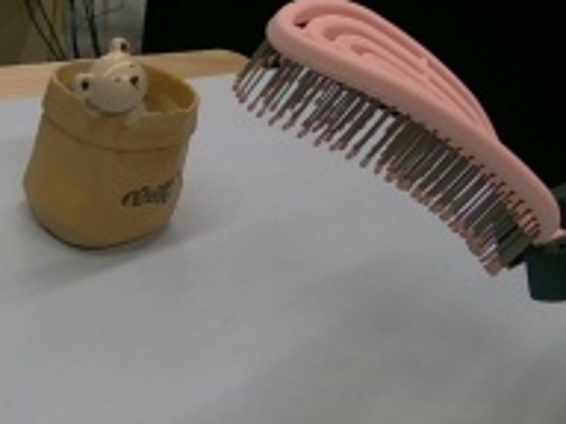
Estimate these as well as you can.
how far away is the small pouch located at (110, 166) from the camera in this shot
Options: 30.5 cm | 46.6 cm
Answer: 30.5 cm
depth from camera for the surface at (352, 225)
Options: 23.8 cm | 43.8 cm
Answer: 43.8 cm
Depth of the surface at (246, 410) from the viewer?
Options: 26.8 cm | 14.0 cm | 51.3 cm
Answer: 26.8 cm
